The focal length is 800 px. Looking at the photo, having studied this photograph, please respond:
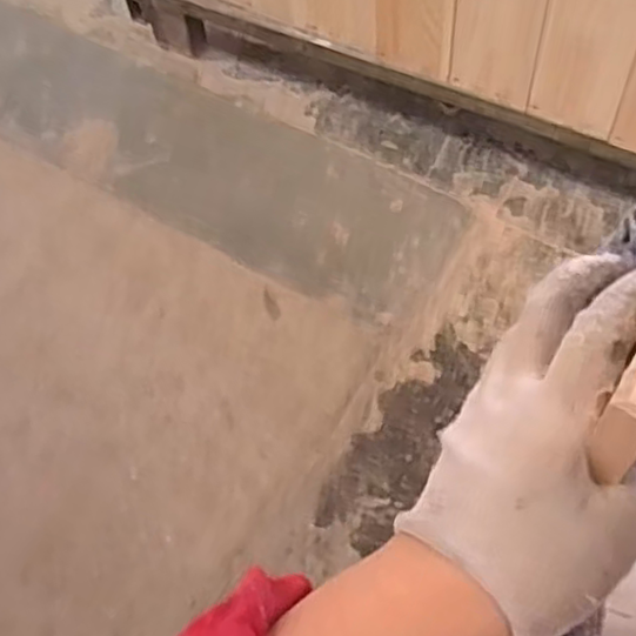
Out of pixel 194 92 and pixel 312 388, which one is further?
pixel 194 92

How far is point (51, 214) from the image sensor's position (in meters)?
1.249

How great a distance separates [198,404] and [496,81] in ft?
1.936

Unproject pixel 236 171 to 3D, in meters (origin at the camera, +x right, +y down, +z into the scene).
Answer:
(-0.123, -0.228, 1.242)

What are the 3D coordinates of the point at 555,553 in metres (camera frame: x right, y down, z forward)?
(0.078, 0.076, 0.262)

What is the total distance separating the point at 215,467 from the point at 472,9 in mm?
665

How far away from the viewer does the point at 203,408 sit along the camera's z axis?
1.031 meters

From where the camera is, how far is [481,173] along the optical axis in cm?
122.5

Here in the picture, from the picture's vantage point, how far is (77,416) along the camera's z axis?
3.397ft

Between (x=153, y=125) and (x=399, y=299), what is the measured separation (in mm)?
533

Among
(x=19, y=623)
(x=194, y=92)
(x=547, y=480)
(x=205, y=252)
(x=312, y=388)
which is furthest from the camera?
(x=194, y=92)

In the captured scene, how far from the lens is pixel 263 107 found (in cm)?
133.2

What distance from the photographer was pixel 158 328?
1.094 meters

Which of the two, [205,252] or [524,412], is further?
[205,252]

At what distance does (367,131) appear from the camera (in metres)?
1.287

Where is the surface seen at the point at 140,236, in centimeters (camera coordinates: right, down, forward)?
(-25.5, -12.0, 119.3)

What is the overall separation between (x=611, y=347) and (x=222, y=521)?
0.745m

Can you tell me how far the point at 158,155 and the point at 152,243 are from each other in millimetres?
183

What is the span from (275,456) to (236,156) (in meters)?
0.501

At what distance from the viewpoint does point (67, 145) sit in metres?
1.317

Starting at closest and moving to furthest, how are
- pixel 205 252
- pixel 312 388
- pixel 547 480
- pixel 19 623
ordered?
1. pixel 547 480
2. pixel 19 623
3. pixel 312 388
4. pixel 205 252

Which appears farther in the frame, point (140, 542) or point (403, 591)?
point (140, 542)

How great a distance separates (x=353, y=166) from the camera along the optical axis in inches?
48.75
